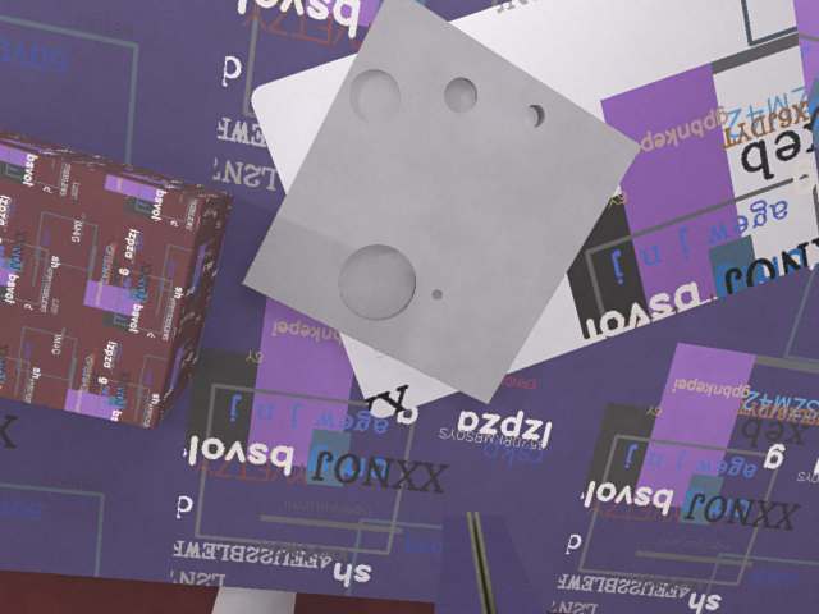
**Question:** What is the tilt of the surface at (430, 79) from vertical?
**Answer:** 90°

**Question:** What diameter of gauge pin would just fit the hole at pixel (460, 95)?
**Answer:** 2.1 centimetres

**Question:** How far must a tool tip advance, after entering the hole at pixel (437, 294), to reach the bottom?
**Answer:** 0.4 centimetres

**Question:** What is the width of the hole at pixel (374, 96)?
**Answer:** 3.1 centimetres

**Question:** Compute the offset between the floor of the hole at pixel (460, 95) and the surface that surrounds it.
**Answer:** 0.6 centimetres

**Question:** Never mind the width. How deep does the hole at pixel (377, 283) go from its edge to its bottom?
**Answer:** 0.7 centimetres

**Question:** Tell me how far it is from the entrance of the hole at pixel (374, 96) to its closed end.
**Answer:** 0.3 centimetres

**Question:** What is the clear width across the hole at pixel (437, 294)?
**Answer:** 0.7 centimetres

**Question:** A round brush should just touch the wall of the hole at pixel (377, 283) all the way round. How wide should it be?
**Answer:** 5.0 centimetres

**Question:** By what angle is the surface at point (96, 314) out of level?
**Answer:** 0°

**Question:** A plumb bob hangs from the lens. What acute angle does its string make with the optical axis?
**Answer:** 14°

